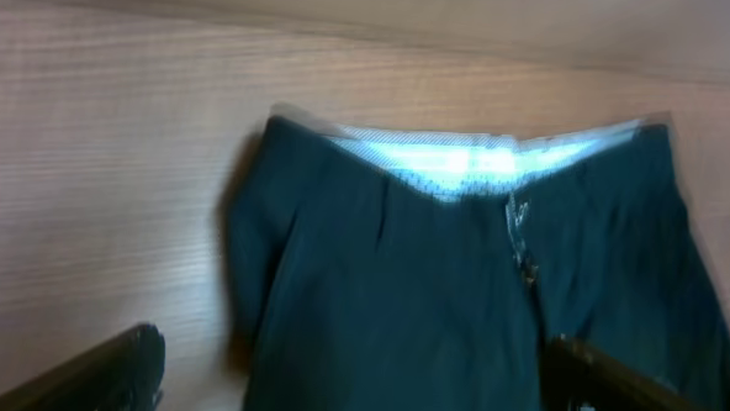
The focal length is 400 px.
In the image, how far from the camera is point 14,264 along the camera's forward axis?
0.189 metres

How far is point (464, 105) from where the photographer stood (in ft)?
1.089

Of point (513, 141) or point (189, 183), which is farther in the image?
point (513, 141)

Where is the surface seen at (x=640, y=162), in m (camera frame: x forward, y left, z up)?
(0.409, -0.279, 0.044)

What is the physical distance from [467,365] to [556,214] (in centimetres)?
15.5

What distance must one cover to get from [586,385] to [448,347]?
8.07 inches

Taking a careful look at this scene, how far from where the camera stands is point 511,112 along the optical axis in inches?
13.91

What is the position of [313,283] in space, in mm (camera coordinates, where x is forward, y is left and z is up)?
(241, 31, -47)

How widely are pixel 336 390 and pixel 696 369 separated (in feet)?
1.215

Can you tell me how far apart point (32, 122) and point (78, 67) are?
0.129 ft

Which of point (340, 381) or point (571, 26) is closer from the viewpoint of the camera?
point (340, 381)

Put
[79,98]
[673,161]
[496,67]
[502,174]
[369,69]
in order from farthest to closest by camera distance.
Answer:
[673,161]
[496,67]
[502,174]
[369,69]
[79,98]

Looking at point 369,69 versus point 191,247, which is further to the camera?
point 369,69

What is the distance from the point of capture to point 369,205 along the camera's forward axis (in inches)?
10.43

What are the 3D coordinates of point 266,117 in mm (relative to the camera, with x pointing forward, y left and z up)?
(258, 64, 57)

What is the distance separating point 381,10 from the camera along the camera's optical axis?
27.2 centimetres

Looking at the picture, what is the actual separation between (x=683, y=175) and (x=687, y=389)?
22.2 cm

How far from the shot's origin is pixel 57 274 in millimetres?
196

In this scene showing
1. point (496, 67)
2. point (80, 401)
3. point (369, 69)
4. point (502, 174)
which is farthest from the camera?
point (496, 67)

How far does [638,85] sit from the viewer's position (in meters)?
0.445

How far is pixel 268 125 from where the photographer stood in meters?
0.253

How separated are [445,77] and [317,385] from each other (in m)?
0.250

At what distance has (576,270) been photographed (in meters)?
0.345
